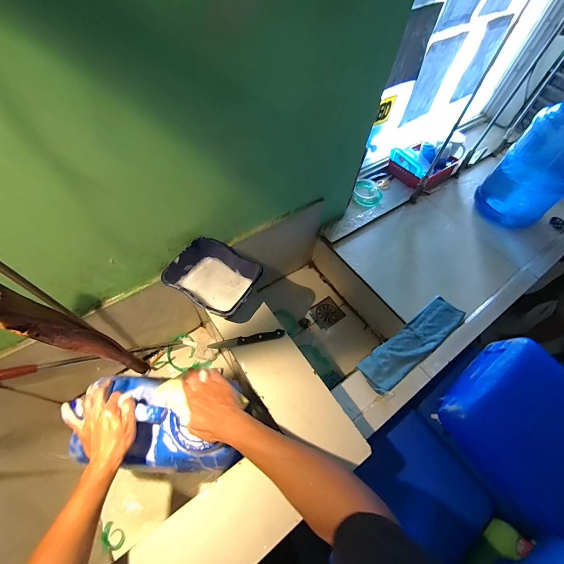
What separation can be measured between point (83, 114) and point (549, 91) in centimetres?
196.8

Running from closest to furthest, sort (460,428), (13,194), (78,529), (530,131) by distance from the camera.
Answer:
(78,529) → (13,194) → (460,428) → (530,131)

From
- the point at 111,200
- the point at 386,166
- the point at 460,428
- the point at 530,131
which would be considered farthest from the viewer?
the point at 386,166

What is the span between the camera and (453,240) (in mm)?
1185

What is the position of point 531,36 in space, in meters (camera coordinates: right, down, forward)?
(1.170, -1.151, 1.334)

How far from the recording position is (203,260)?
2.531 feet

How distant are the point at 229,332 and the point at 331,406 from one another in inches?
11.40

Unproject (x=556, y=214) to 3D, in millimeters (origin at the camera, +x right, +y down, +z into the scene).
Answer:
(1176, -291, 1216)

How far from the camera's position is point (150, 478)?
0.833 meters

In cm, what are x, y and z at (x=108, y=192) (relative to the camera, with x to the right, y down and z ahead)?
(-31.5, -16.2, 51.7)

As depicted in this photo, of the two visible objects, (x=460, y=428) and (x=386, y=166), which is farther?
(x=386, y=166)

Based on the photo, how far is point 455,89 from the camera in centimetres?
125.2

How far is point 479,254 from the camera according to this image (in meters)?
1.137

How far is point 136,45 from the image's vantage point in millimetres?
436

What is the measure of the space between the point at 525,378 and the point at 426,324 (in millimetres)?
281

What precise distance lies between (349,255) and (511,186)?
0.726m

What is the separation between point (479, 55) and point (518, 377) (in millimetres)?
1254

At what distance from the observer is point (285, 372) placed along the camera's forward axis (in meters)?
0.645

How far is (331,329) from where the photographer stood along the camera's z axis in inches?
43.80

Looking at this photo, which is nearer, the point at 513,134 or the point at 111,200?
the point at 111,200

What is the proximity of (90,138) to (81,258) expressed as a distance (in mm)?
247

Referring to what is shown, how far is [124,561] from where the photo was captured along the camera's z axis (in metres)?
0.473

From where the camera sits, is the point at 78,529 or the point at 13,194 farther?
the point at 13,194
